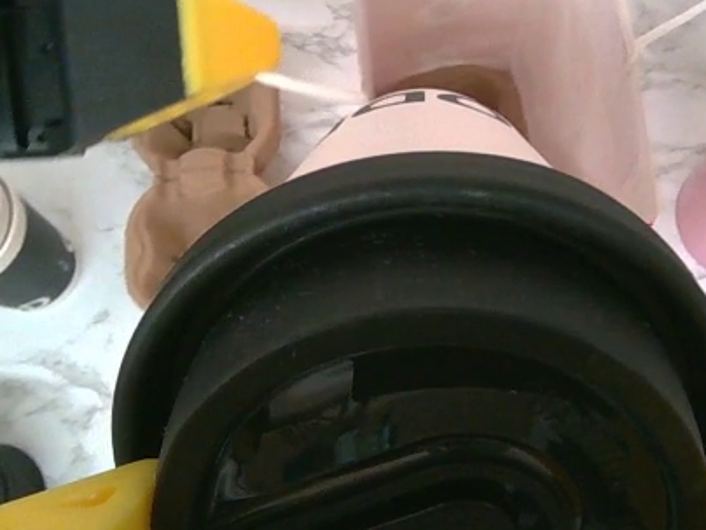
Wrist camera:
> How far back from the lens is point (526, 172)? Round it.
about 8 cm
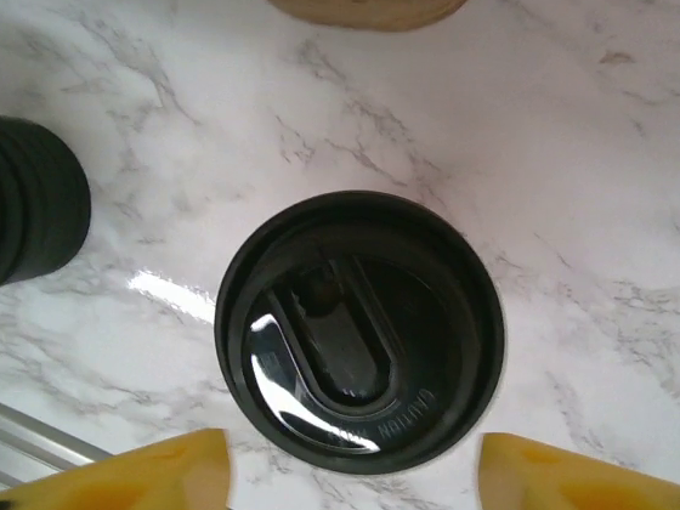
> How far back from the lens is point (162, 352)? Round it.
about 28 cm
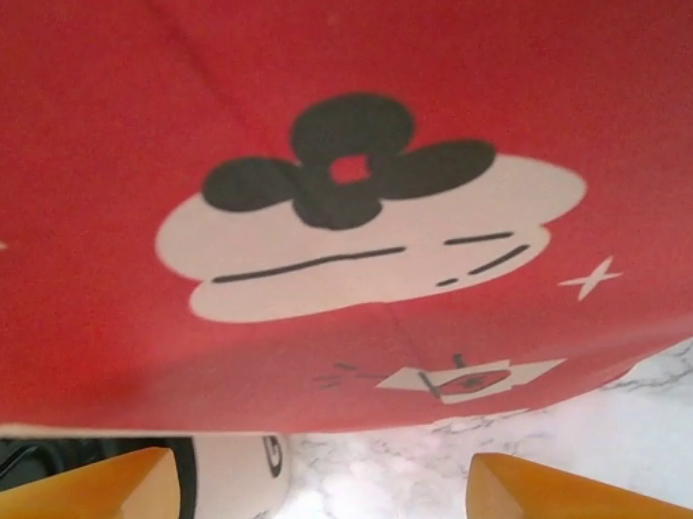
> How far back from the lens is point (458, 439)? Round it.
about 23 cm
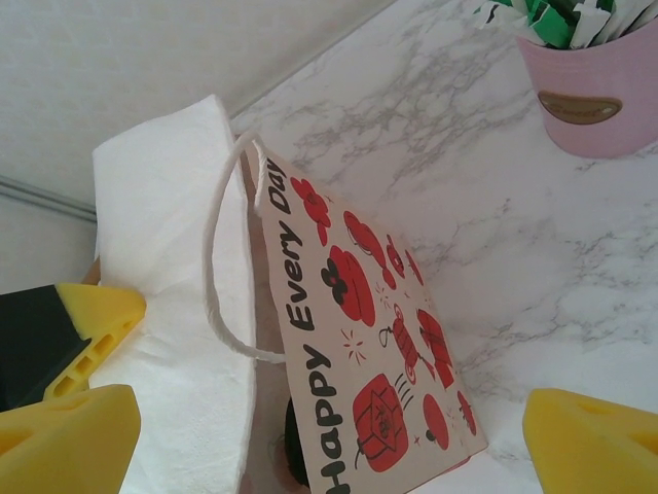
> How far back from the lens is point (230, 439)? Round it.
about 17 cm
